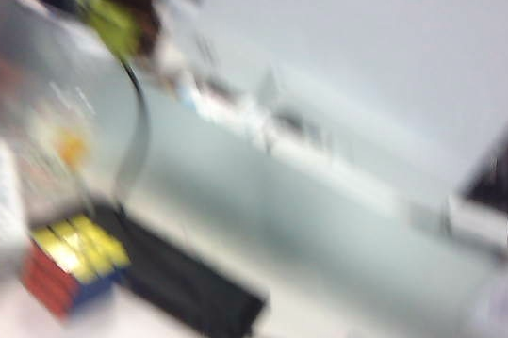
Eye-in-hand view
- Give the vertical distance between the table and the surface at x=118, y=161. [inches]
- 1.6 inches
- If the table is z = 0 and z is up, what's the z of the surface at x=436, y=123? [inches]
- 9.7 inches
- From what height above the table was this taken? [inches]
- 12.5 inches
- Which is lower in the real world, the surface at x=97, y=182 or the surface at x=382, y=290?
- the surface at x=97, y=182
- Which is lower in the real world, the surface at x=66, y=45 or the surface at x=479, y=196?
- the surface at x=66, y=45
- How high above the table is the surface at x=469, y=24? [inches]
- 14.2 inches
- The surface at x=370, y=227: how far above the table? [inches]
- 5.2 inches
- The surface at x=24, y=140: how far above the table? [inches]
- 0.0 inches
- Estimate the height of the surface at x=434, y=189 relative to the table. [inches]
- 6.8 inches
